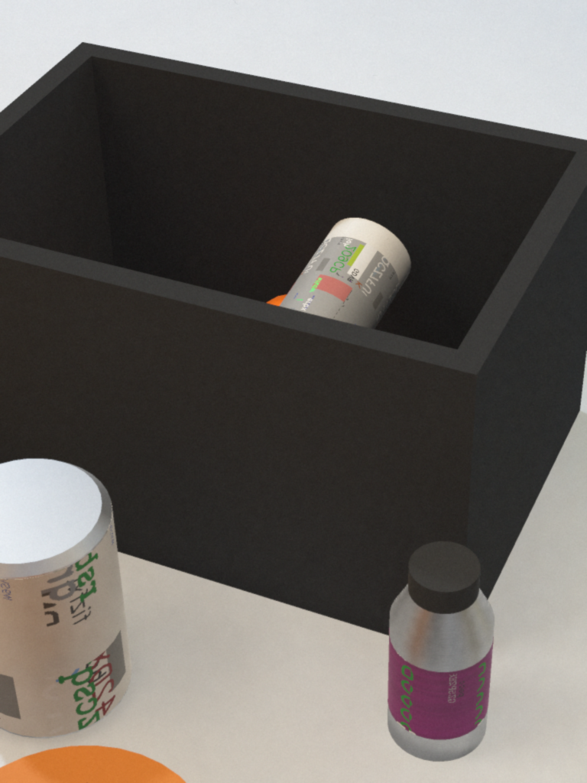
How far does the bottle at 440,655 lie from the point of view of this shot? That's 27.1 inches.
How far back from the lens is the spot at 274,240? I'd estimate 36.3 inches.
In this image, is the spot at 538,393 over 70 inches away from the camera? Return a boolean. false
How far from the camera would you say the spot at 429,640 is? Approximately 27.0 inches.
